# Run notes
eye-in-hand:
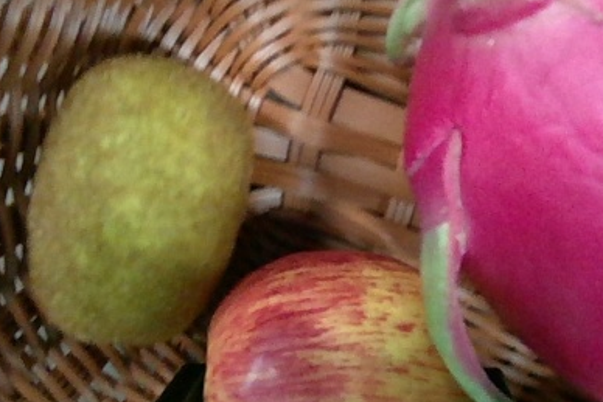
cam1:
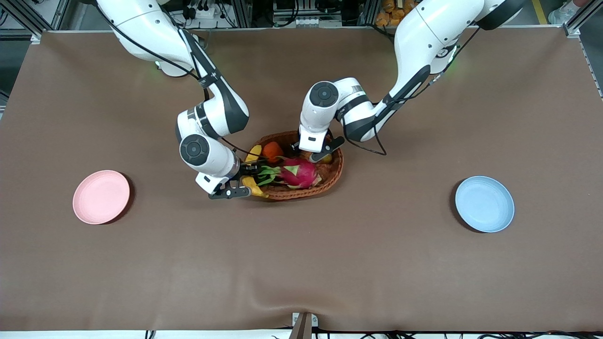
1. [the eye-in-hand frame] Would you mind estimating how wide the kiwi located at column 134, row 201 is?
Roughly 4.4 cm.
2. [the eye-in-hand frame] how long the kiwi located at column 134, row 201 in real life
Roughly 6.5 cm.
